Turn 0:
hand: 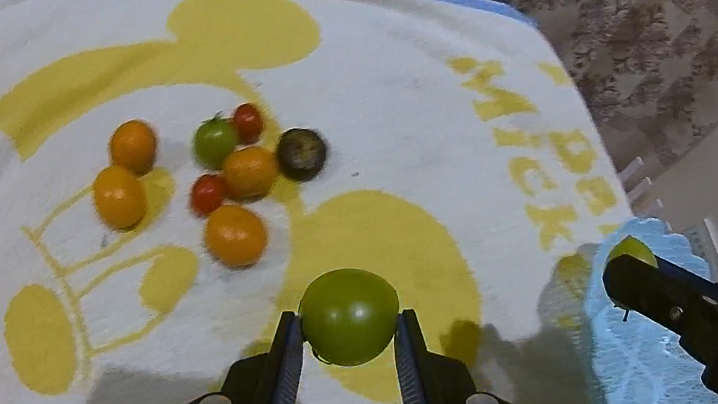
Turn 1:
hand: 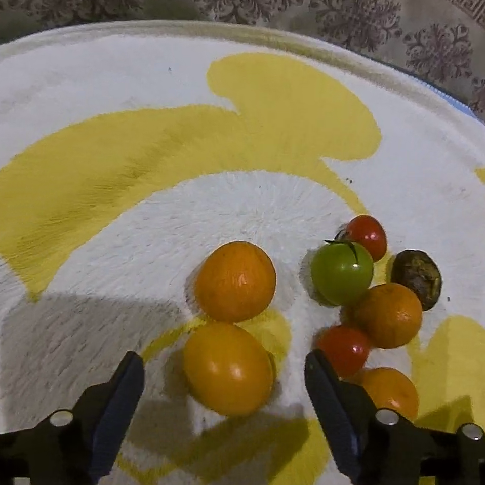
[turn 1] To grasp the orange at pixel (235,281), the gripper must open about 1.5 inches.
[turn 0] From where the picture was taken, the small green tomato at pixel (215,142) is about 11.3 inches away.
